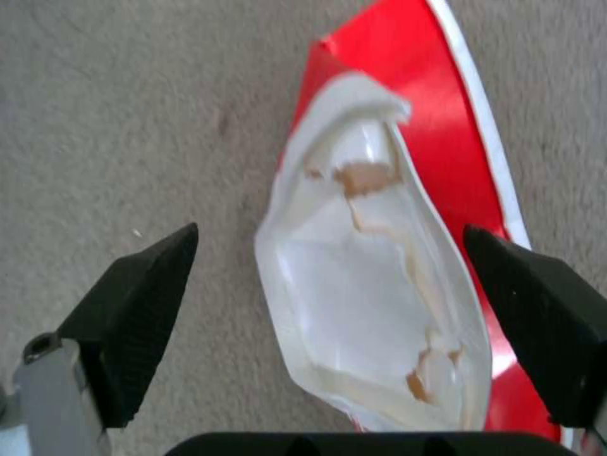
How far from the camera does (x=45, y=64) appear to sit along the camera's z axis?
0.146 meters

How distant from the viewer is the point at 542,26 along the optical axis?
13.9 cm

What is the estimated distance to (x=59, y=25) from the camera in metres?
0.145

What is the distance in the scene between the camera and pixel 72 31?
0.477ft

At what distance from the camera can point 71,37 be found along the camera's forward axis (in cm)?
14.5

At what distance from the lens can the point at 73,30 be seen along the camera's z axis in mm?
145

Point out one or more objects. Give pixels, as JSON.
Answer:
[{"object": "torn-open packet", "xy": [386, 278]}]
